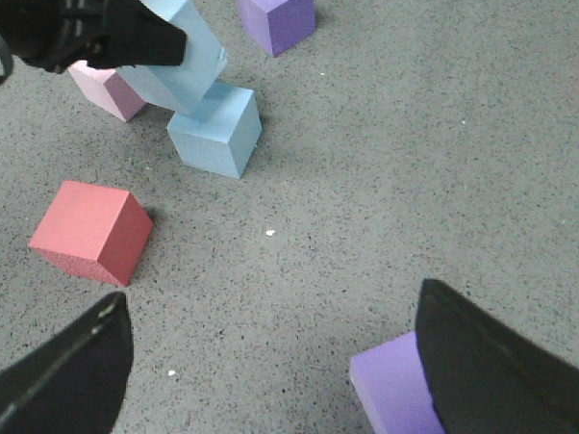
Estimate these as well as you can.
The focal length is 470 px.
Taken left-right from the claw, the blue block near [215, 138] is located 5.0 cm to the left.
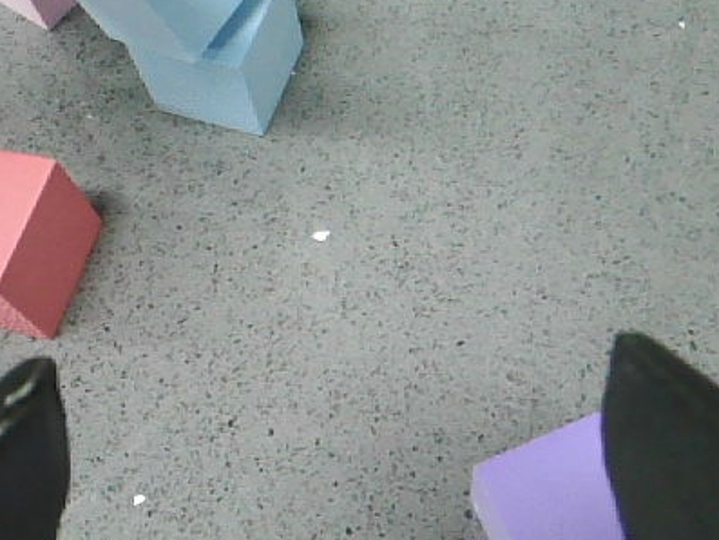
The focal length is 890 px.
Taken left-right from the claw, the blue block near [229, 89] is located 5.1 cm to the left.
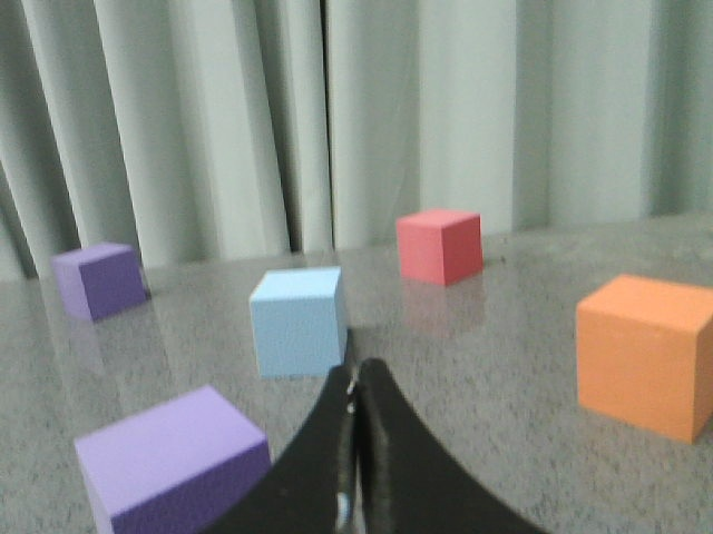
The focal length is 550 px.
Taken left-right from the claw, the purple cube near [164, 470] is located 7.4 cm to the left.
